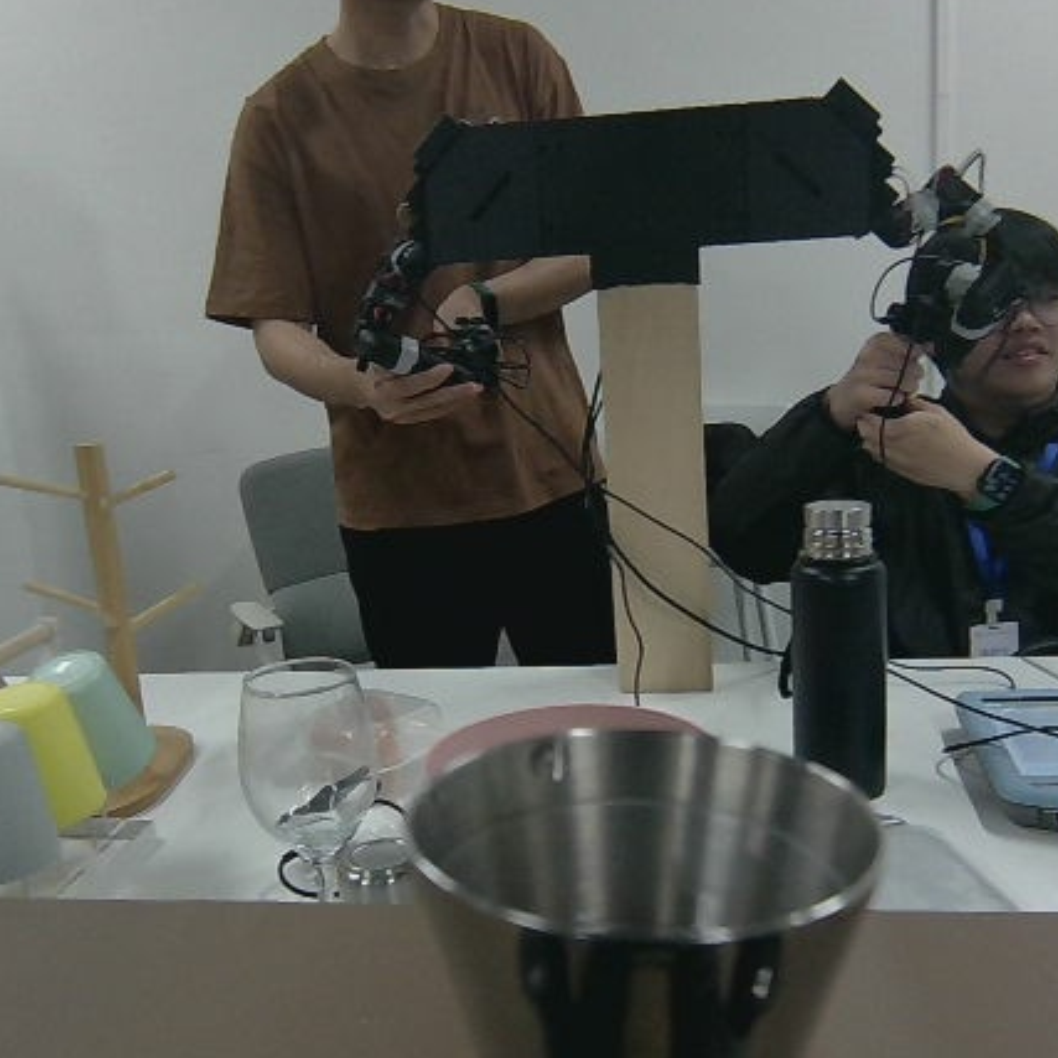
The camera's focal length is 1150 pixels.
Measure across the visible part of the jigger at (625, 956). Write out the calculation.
Physical span ≈ 7.8 cm
Edge pixels: (444, 956), (841, 956)
Span in pixels = 841 - 444 = 397 px
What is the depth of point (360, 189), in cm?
137.8
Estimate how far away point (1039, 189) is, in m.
2.266
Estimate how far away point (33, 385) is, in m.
2.490
